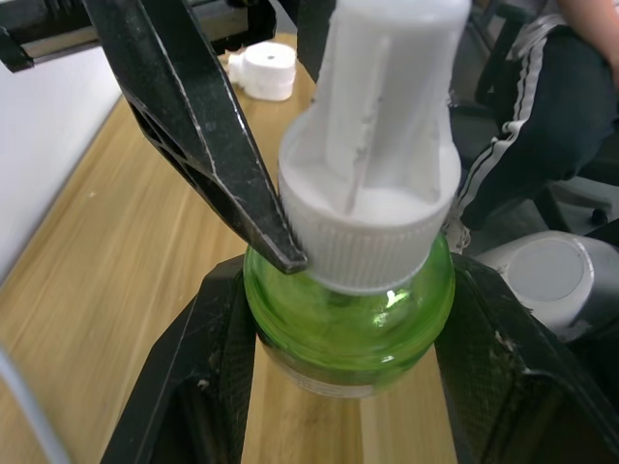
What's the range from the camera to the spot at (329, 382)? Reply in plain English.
The distance from the camera to the spot at (329, 382) is 2.7 inches.

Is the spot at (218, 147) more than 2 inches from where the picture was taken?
Yes

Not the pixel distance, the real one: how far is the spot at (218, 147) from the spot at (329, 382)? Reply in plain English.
From the spot at (218, 147) to the spot at (329, 382) it is 1.8 inches.

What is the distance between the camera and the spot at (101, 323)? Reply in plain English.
The spot at (101, 323) lies at roughly 9.6 inches from the camera.

